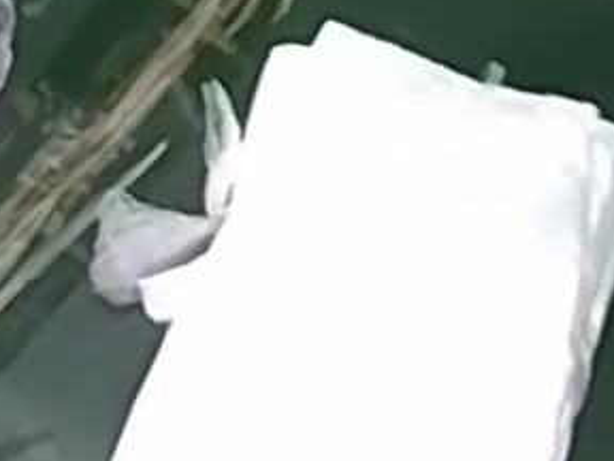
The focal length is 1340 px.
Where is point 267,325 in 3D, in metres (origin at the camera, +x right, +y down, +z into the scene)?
(-0.015, 0.036, 0.506)

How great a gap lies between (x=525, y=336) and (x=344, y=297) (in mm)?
68

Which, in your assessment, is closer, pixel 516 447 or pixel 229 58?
pixel 516 447

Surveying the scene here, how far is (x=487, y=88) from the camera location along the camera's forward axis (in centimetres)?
55.2

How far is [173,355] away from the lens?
1.615 ft

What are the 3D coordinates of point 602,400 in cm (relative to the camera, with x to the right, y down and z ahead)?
(11.7, 6.8, 55.8)

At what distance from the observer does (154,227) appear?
0.536 m

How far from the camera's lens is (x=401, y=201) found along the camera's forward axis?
0.532m

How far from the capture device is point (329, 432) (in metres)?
0.496

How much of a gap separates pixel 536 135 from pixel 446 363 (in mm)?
99

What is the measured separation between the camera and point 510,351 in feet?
1.679

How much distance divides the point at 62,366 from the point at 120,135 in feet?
0.359

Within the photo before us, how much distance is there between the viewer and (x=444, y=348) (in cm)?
51.3

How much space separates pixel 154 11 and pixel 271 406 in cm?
20.9

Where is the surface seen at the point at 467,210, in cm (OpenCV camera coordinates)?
(6.1, -0.8, 53.1)

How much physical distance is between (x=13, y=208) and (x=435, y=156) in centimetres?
17.6

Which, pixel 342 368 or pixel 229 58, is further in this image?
pixel 229 58

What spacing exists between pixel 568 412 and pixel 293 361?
4.05 inches

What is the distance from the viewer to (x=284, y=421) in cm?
49.5

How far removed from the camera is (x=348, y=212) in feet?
1.735
